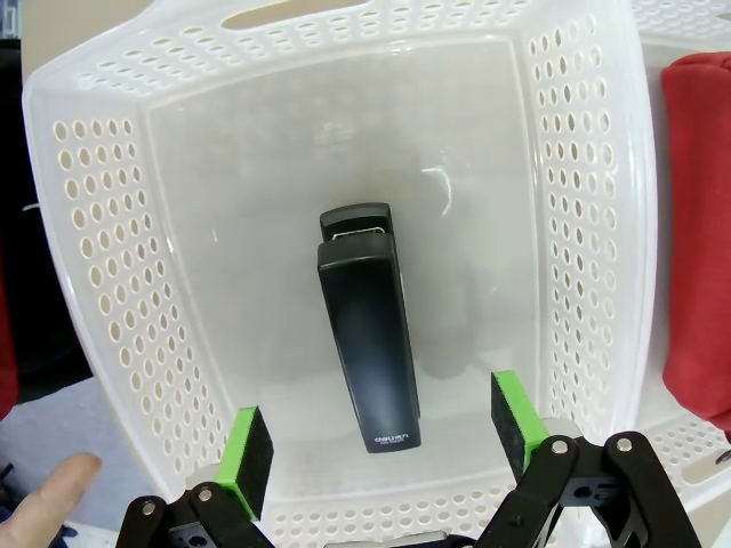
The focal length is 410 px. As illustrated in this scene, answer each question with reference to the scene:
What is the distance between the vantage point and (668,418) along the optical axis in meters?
0.236

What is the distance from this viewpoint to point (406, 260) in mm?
198

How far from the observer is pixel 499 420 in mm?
129

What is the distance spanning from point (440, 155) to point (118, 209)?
146 mm

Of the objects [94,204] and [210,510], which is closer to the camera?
[210,510]

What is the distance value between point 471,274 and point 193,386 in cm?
15.4

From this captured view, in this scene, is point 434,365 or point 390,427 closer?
point 390,427

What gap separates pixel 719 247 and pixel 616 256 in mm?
77

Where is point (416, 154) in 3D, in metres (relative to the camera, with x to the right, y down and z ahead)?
(0.023, -0.057, 0.182)

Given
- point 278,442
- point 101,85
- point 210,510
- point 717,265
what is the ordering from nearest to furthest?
point 210,510, point 101,85, point 717,265, point 278,442

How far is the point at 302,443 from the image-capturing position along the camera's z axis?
0.234 m

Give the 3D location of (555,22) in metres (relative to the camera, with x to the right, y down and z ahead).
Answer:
(0.072, -0.099, 0.126)

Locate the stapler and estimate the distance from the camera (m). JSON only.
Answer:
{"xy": [368, 340], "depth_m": 0.161}

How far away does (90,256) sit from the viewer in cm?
13.8

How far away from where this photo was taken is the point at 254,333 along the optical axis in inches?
8.29

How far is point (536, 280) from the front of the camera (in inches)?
7.93

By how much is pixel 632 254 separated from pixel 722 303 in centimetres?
9.1

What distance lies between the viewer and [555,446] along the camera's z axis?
94 mm
